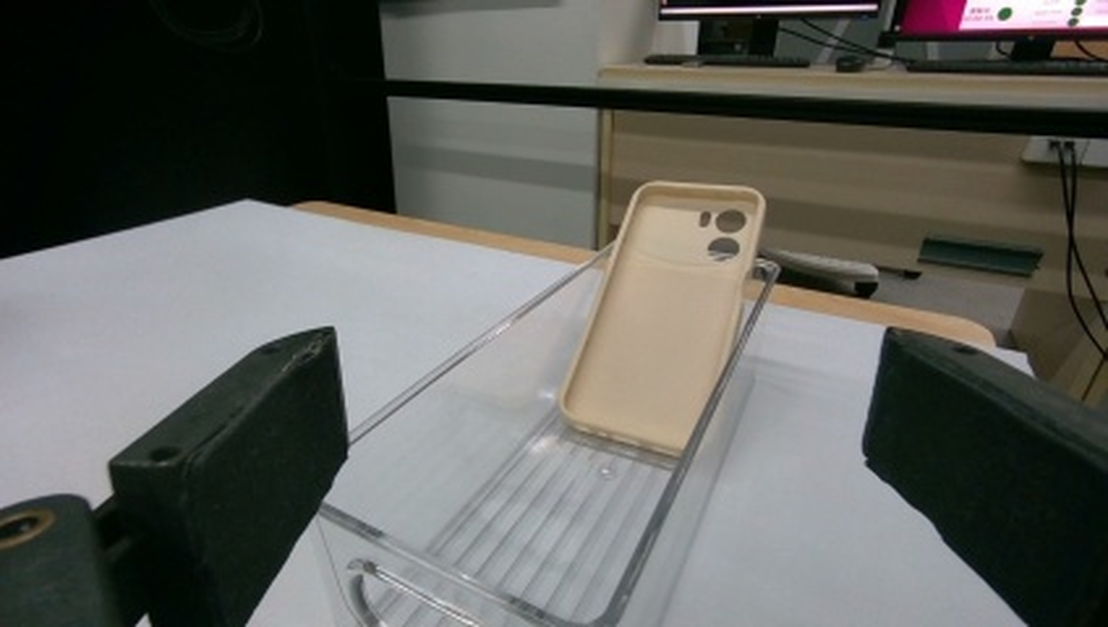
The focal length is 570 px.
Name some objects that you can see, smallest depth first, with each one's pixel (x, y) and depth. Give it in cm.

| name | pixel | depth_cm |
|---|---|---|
| clear plastic bin | [469, 497] | 24.8 |
| beige phone case | [667, 309] | 31.6 |
| black keyboard | [915, 66] | 131.6 |
| black keyboard | [735, 61] | 153.1 |

